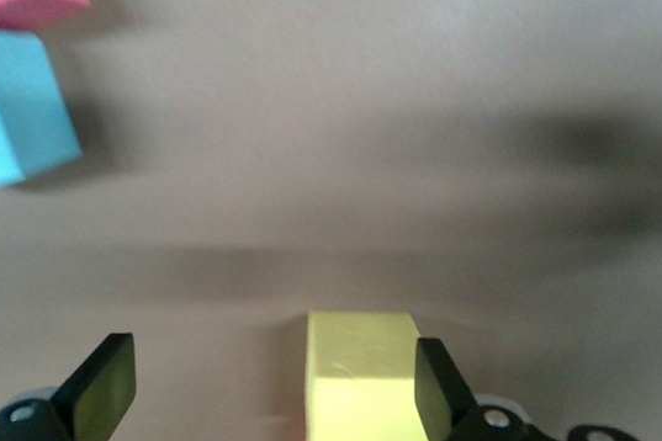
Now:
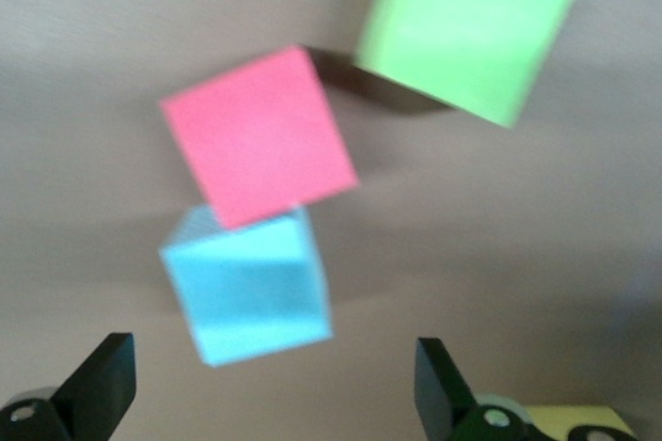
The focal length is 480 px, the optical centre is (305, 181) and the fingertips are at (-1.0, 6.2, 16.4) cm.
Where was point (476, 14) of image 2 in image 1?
out of view
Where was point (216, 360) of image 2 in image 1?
out of view
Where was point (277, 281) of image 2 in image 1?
out of view
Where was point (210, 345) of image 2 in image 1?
out of view
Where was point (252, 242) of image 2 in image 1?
out of view
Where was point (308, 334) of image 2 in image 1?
out of view
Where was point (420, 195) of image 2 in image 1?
[178, 56]
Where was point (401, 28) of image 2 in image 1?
out of view
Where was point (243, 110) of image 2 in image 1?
out of view
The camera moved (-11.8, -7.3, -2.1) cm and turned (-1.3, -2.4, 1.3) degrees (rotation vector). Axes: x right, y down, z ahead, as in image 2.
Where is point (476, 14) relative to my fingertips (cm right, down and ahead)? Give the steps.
Same point in image 1: out of view, so can't triangulate
Estimated depth ≈ 18.1 cm
Right of the camera = (x − centre x) × depth ÷ focal length = (476 − 305) × 18.1 ÷ 480 = 6.4 cm
Down from the camera = (y − centre y) × depth ÷ focal length = (14 − 181) × 18.1 ÷ 480 = -6.3 cm
From the fingertips = (right, down, depth) − fingertips = (6.4, -6.3, 18.1) − (-1.0, 6.2, 16.4) = (7.4, -12.5, 1.7) cm
Between the fingers? no
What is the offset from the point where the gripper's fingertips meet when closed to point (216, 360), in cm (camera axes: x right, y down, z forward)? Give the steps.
Same point in image 1: out of view, so can't triangulate
Estimated depth ≈ 22.2 cm
Right of the camera = (x − centre x) × depth ÷ focal length = (216 − 305) × 22.2 ÷ 480 = -4.1 cm
Down from the camera = (y − centre y) × depth ÷ focal length = (360 − 181) × 22.2 ÷ 480 = 8.3 cm
From the fingertips = (right, down, depth) − fingertips = (-4.1, 8.3, 22.2) − (-1.0, 6.2, 16.4) = (-3.1, 2.1, 5.8) cm
Between the fingers? no
